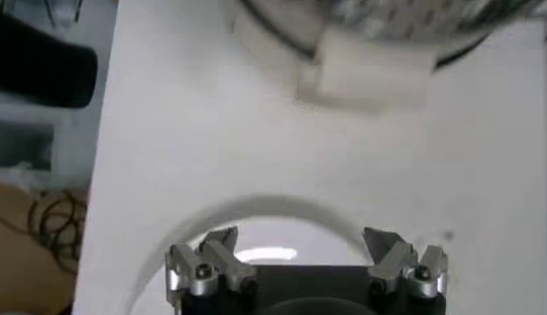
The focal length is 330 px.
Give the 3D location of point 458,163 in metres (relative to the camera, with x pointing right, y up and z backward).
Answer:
(0.223, -0.007, -0.387)

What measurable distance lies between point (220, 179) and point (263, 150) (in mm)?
57

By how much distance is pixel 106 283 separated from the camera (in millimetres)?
355

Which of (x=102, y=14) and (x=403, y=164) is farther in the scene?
(x=102, y=14)

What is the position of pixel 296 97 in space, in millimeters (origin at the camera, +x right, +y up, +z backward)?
(26, 69, -378)

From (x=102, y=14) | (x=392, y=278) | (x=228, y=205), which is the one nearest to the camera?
(x=392, y=278)

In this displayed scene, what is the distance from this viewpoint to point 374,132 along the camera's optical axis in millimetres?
382

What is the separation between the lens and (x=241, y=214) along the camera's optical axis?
0.364 metres

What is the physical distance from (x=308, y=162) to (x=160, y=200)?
0.546 ft

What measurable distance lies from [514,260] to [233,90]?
390mm

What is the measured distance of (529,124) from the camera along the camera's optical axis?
39.6 cm

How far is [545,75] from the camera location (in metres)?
0.402

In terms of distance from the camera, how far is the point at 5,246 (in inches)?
37.35

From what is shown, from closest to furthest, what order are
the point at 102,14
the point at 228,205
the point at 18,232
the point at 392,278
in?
1. the point at 392,278
2. the point at 228,205
3. the point at 102,14
4. the point at 18,232

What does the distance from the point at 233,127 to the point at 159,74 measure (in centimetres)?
10.1

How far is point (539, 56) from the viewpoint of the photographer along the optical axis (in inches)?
15.88

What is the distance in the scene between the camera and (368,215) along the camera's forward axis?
37.4 centimetres

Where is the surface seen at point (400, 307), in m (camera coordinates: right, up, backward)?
(0.054, -0.063, -0.137)

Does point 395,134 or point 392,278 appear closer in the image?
point 392,278

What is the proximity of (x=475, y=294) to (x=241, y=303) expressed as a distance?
363 millimetres

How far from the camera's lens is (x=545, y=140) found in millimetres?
396

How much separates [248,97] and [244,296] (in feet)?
0.867

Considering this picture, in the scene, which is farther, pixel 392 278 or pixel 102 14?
pixel 102 14
